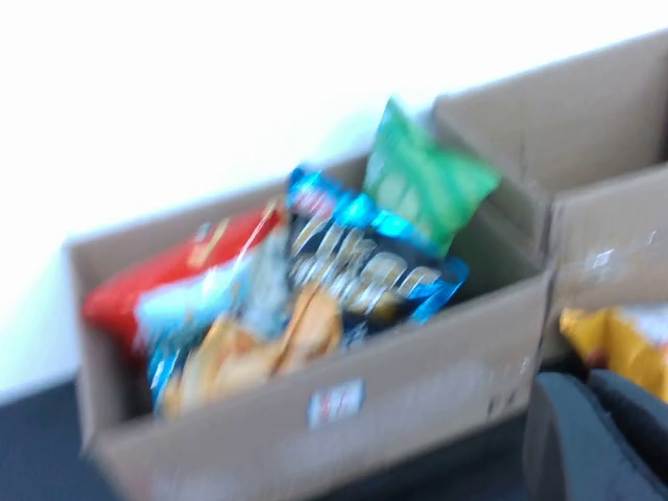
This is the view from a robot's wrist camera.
The full box at (314, 346): less than 200 millimeters from camera?
Answer:
no
Let me know the depth of pixel (279, 216). Roughly is fine.
Answer:
436 millimeters
Pixel (624, 424) — depth? Roughly is fine.
Answer:
94 millimeters
State how much farther from the camera pixel (339, 169) is than pixel (164, 367). Roughly is fine.
Answer:
113 millimeters
